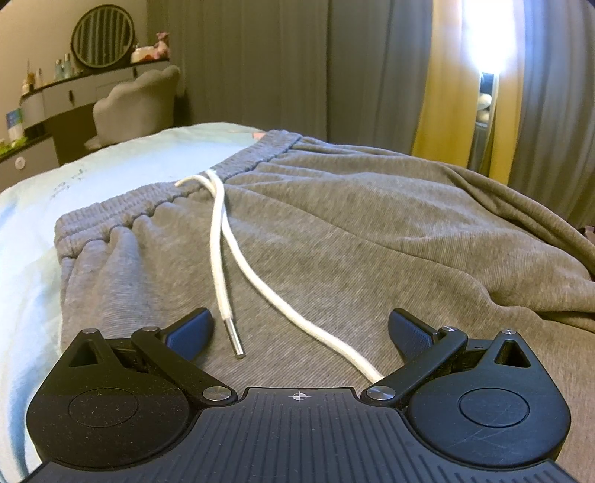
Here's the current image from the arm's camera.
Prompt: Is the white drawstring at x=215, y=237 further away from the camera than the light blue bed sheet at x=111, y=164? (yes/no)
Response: no

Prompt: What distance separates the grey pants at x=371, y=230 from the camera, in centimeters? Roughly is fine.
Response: 18 centimeters

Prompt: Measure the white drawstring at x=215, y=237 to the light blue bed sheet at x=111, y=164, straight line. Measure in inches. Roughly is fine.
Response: 12 inches

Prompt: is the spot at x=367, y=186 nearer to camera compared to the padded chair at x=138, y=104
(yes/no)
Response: yes

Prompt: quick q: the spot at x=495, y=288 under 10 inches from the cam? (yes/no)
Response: yes

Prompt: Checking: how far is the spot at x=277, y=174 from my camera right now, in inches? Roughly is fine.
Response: 9 inches

